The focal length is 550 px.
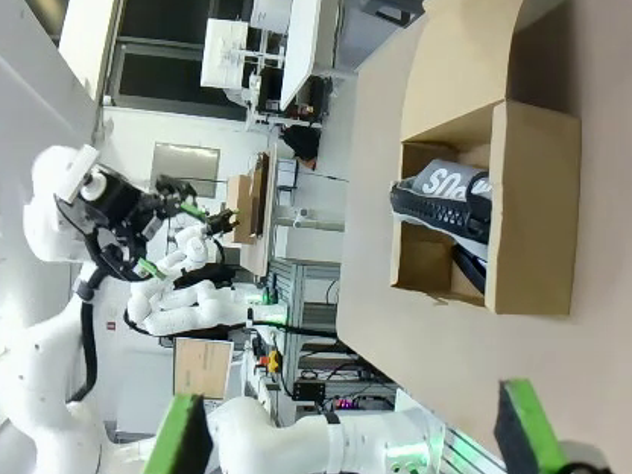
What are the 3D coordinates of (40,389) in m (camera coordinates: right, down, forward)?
(-0.450, 0.247, 0.791)

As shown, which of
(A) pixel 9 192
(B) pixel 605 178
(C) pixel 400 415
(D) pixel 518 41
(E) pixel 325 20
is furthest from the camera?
(A) pixel 9 192

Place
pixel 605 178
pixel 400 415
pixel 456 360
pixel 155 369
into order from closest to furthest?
1. pixel 605 178
2. pixel 456 360
3. pixel 400 415
4. pixel 155 369

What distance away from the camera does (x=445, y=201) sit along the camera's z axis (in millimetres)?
499

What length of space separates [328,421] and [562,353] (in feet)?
1.959

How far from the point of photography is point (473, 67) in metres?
0.505

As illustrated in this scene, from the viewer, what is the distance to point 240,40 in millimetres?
4939

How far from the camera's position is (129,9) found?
6.163 m

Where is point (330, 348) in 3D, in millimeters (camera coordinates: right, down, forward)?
(69, 544, 2628)

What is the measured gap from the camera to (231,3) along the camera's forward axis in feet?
21.132

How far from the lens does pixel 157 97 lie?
6.214 m

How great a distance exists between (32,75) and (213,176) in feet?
9.337

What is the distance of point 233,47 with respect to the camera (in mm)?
4898

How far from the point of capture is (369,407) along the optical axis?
2.482 metres

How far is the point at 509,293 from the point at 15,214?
13.458 ft

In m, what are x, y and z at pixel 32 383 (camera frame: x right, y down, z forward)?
(-0.460, 0.236, 0.785)

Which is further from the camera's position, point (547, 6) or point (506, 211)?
point (547, 6)

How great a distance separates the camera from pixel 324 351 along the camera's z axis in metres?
2.604

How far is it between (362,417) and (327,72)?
52.42 inches

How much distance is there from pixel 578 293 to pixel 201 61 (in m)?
6.478

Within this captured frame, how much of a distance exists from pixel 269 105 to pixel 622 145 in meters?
4.915

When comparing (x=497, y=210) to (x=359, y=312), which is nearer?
(x=497, y=210)

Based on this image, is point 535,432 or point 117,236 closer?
point 535,432
